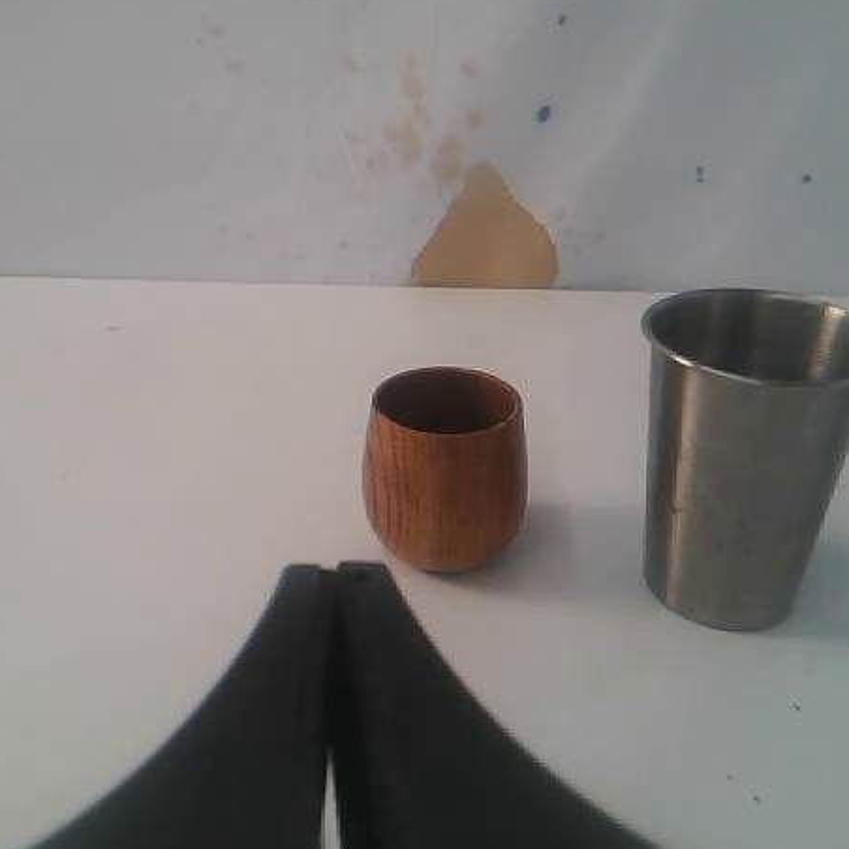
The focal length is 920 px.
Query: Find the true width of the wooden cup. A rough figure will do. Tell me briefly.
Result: 7 cm wide.
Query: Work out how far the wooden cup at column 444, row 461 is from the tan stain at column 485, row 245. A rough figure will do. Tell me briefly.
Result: Somewhere around 33 cm.
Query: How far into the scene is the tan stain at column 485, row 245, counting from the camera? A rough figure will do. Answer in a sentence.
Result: I'd say 69 cm.
